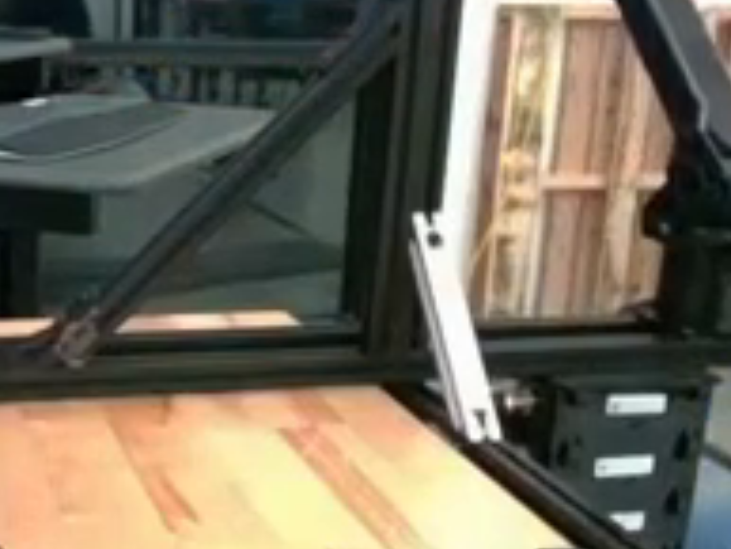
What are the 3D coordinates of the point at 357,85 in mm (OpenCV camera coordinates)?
(-9, -113, 760)

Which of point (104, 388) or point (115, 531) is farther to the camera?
point (104, 388)

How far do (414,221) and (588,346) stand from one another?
0.176 metres

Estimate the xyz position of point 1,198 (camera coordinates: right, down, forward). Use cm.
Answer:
(-34.7, -7.3, 113.8)

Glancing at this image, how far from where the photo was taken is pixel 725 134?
0.866 meters

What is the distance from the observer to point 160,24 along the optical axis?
3.620m

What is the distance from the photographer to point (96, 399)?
742mm

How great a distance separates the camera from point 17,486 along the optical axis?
60.1 cm

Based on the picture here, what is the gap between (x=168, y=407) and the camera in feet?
2.425

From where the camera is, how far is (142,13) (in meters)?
3.595

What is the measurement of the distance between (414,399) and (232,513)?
224 mm

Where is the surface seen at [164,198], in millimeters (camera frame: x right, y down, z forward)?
(-200, -74, 1201)

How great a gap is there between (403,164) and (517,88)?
290.4cm

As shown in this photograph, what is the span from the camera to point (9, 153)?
121.4 centimetres

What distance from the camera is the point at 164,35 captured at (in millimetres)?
3630

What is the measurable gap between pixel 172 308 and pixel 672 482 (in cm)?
38.0

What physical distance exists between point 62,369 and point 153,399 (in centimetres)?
6.0

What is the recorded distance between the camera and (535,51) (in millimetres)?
3624

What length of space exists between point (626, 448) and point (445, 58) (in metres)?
0.305
